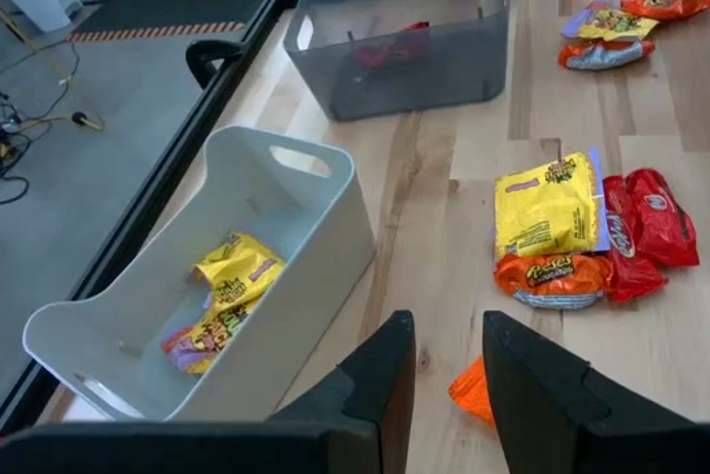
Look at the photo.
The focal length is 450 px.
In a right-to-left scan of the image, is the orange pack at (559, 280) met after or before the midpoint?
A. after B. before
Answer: B.
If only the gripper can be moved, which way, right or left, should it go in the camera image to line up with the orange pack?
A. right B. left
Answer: A.
